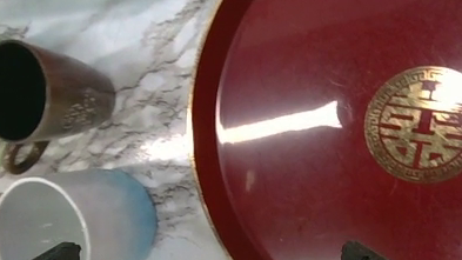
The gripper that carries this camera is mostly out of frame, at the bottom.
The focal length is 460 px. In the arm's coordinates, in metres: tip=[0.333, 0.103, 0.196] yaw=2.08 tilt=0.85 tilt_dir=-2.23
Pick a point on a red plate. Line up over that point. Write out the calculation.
Red plate: pixel (397, 84)
Where the gripper would land: (327, 196)
Error right in the image: about 0.043 m
Error up in the image: about 0.071 m
Image right, in the arm's axes = (cos(yaw), sin(yaw)) = (cos(2.08), sin(2.08)) = (-0.487, 0.873)
Image up, in the arm's axes = (-sin(yaw), cos(yaw)) = (-0.873, -0.487)
Move = error right * image right + error up * image up = 0.043 * (-0.487, 0.873) + 0.071 * (-0.873, -0.487) = (-0.083, 0.003) m
Target = tip + move = (0.333, 0.103) + (-0.083, 0.003) = (0.250, 0.106) m
Distance to move = sqrt((-0.083)^2 + 0.003^2) = 0.083 m
Lined up already (within 0.02 m)? 0.083 >= 0.02, so no
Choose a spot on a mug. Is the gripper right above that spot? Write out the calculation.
Mug: pixel (98, 208)
Where the gripper would land: (327, 196)
Error right in the image: about -0.140 m
Error up in the image: about -0.007 m
Image right, in the arm's axes = (cos(yaw), sin(yaw)) = (cos(2.08), sin(2.08)) = (-0.487, 0.873)
Image up, in the arm's axes = (-sin(yaw), cos(yaw)) = (-0.873, -0.487)
Move = error right * image right + error up * image up = -0.140 * (-0.487, 0.873) + (-0.007) * (-0.873, -0.487) = (0.074, -0.119) m
Target = tip + move = (0.333, 0.103) + (0.074, -0.119) = (0.407, -0.016) m
Distance to move = sqrt(0.074^2 + (-0.119)^2) = 0.140 m
Lined up (within 0.02 m)? 0.140 >= 0.02, so no
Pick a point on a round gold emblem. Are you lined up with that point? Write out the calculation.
Round gold emblem: pixel (427, 119)
Where the gripper would land: (327, 196)
Error right in the image: about 0.061 m
Error up in the image: about 0.050 m
Image right, in the arm's axes = (cos(yaw), sin(yaw)) = (cos(2.08), sin(2.08)) = (-0.487, 0.873)
Image up, in the arm's axes = (-sin(yaw), cos(yaw)) = (-0.873, -0.487)
Move = error right * image right + error up * image up = 0.061 * (-0.487, 0.873) + 0.050 * (-0.873, -0.487) = (-0.073, 0.029) m
Target = tip + move = (0.333, 0.103) + (-0.073, 0.029) = (0.260, 0.132) m
Distance to move = sqrt((-0.073)^2 + 0.029^2) = 0.079 m
Lined up (within 0.02 m)? 0.079 >= 0.02, so no
